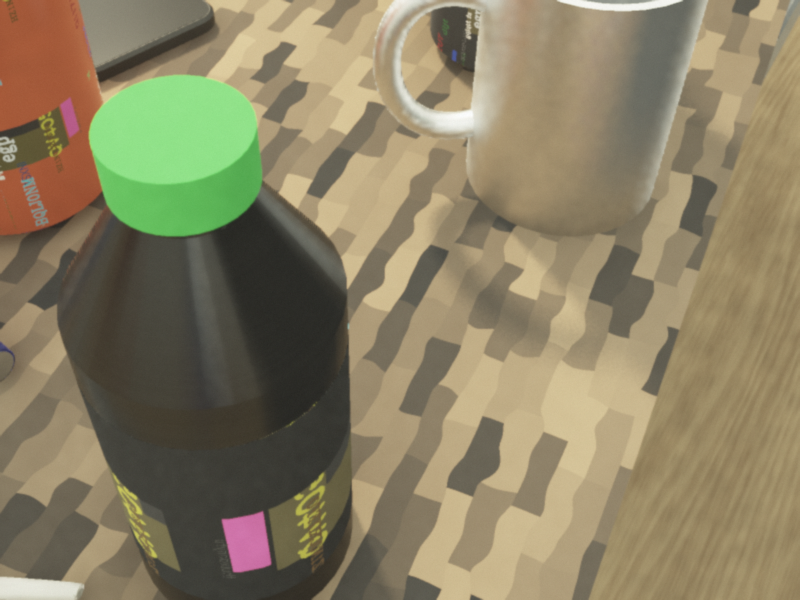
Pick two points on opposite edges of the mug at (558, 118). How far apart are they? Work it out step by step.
Actual size ≈ 9.7 cm
Endpoints: (396, 118), (673, 118)
Size in the image = 673 - 396 = 277 px
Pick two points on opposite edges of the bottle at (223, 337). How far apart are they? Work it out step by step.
Actual size ≈ 5.9 cm
Endpoints: (62, 341), (348, 335)
Size in the image = √((348 - 62)² + (341 - 335)²) = 286 px
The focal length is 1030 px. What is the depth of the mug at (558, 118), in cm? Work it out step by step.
Distance from the camera = focal length · actual size / size in the image = 1030 · 9.7 / 277 = 36.1 cm
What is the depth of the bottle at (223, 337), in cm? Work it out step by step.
Distance from the camera = focal length · actual size / size in the image = 1030 · 5.9 / 286 = 21.2 cm
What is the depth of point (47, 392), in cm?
33.0
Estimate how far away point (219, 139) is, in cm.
18.6
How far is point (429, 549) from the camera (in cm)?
29.8
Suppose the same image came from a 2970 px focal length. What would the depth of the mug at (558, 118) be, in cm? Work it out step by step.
Distance from the camera = focal length · actual size / size in the image = 2970 · 9.7 / 277 = 104.0 cm
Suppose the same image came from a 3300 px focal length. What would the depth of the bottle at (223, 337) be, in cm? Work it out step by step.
Distance from the camera = focal length · actual size / size in the image = 3300 · 5.9 / 286 = 68.1 cm
